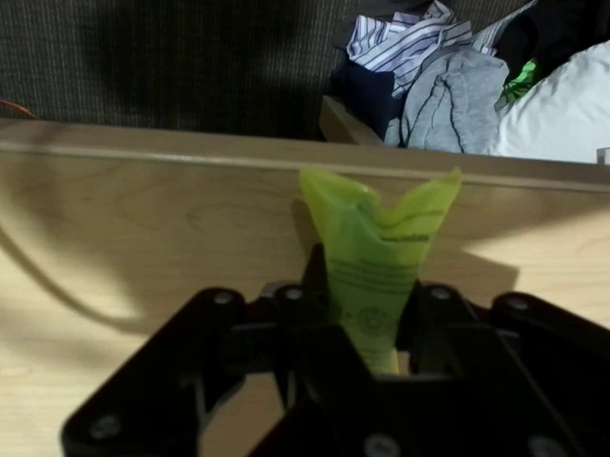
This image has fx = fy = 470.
- Measure the straight-line distance from the spot at (352,271) to the spot at (453,101).
Options: 133 cm | 70 cm
- 70 cm
- Measure the straight-line distance from the spot at (44,362) to the spot at (83,181).
Options: 22 cm | 8 cm | 37 cm | 14 cm
- 8 cm
- Measure the straight-line distance from the spot at (393,215) to the spot at (48,30).
Options: 32 cm | 148 cm | 89 cm | 53 cm
- 89 cm
- Is the separation between the spot at (352,271) and the camera under 6 cm?
Options: No | Yes
- No
